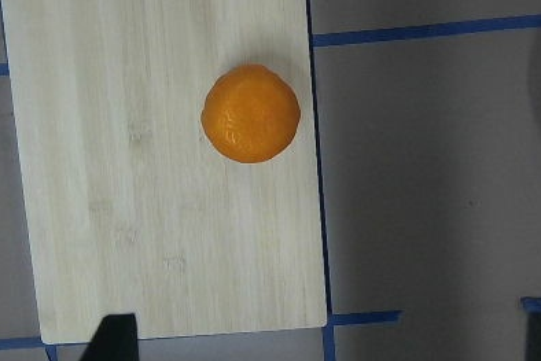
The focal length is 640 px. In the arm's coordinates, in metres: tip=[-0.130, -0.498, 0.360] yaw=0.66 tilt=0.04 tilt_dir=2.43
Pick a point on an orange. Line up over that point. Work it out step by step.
Orange: at (250, 114)
Going straight down, the gripper lands at: (299, 140)
Offset right in the image ≈ -0.035 m
Offset up in the image ≈ 0.028 m
Image right, in the arm's axes = (cos(yaw), sin(yaw)) = (cos(0.66), sin(0.66)) = (0.790, 0.613)
Image up, in the arm's axes = (-sin(yaw), cos(yaw)) = (-0.613, 0.790)
Move = offset right × image right + offset up × image up = -0.035 × (0.790, 0.613) + 0.028 × (-0.613, 0.790) = (-0.045, 0.001) m
Goal = tip + move = (-0.130, -0.498) + (-0.045, 0.001) = (-0.175, -0.497) m
Distance to move = √((-0.045)² + 0.001²) = 0.045 m
Lined up already (within 0.02 m)? 0.045 ≥ 0.02, so no
